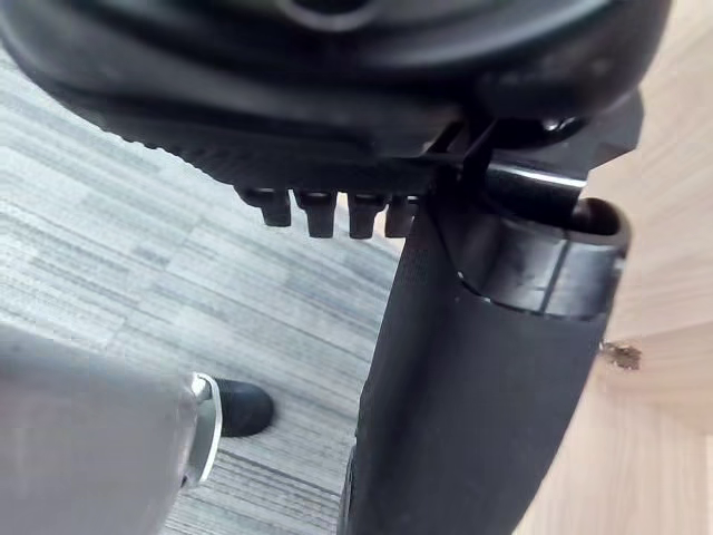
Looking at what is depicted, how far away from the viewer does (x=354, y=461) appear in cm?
7.4

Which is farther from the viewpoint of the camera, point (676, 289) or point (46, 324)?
point (46, 324)

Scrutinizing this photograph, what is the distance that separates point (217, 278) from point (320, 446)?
30.4 cm

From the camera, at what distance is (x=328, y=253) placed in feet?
1.98

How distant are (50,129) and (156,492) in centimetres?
67.1

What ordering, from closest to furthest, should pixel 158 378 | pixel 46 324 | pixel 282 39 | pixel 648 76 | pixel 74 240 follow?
pixel 282 39, pixel 158 378, pixel 648 76, pixel 46 324, pixel 74 240

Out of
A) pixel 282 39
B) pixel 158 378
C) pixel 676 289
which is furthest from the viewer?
pixel 676 289

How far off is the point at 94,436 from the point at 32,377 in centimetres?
3.1

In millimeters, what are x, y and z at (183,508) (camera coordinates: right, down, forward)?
(-238, 284, 424)

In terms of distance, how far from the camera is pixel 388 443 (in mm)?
59

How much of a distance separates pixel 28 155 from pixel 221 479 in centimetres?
57.5

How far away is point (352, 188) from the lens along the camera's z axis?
8.7 cm

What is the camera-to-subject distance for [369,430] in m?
0.07

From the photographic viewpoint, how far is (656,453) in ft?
1.90

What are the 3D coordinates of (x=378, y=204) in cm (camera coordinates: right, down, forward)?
(0.3, -2.8, 11.7)

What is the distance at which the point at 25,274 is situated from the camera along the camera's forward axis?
459mm

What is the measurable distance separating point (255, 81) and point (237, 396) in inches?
19.03

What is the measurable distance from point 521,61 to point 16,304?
644 millimetres

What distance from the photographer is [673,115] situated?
0.26m

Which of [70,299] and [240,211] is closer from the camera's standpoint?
[70,299]

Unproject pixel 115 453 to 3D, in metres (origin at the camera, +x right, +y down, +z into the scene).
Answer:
(-0.095, 0.062, 0.124)

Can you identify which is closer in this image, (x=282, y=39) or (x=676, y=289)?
(x=282, y=39)

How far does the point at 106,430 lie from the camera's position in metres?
0.12
